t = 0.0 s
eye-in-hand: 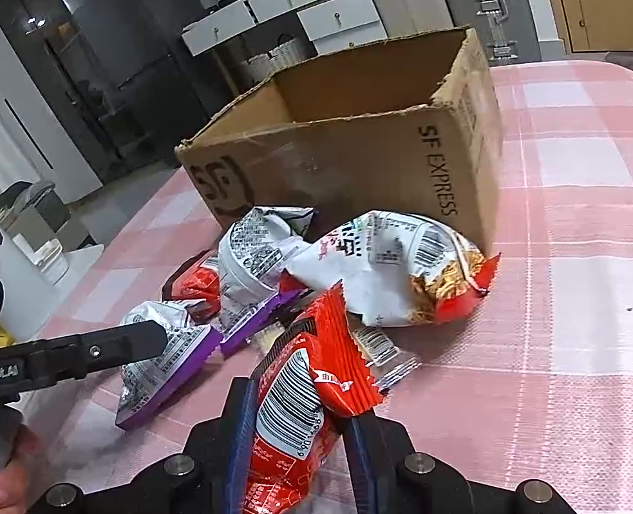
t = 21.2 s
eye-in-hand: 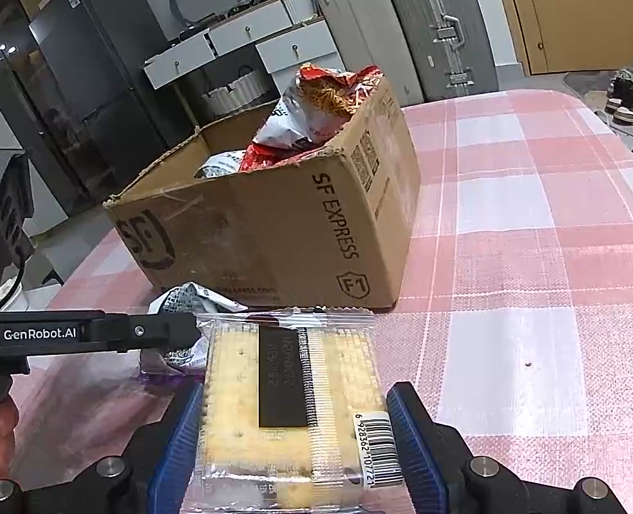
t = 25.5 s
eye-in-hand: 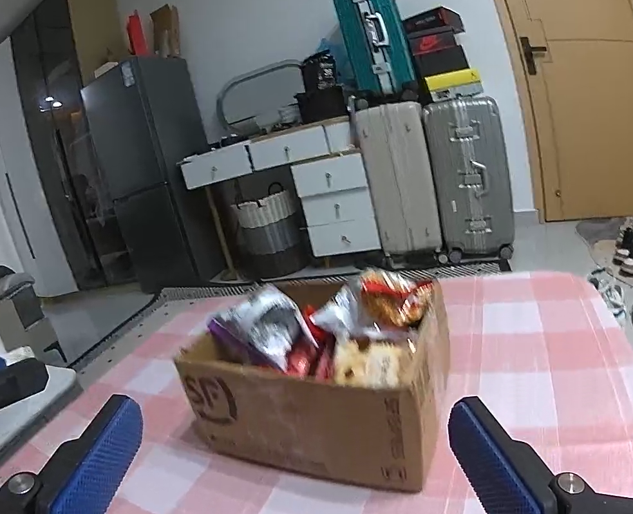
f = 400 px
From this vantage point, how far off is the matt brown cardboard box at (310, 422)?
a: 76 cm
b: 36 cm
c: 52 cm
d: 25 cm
d
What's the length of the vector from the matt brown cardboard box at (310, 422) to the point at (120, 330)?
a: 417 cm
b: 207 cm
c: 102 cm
b
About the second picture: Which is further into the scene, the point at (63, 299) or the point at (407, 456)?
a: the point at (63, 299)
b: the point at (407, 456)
a
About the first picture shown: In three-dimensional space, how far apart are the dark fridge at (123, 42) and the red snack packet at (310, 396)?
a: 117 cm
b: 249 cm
b
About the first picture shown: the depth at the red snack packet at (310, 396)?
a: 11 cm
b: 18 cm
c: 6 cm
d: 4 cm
a
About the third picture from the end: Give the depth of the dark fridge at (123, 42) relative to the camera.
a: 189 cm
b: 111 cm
a
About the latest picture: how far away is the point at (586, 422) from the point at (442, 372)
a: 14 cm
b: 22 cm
a
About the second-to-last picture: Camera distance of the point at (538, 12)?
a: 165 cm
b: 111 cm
a
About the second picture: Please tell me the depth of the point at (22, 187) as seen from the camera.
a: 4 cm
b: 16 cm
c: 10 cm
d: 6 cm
b
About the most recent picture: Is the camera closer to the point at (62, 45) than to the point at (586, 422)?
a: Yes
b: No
b
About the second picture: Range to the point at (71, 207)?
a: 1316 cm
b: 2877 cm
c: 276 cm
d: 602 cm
c
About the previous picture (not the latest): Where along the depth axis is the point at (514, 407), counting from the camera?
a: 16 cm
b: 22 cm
a
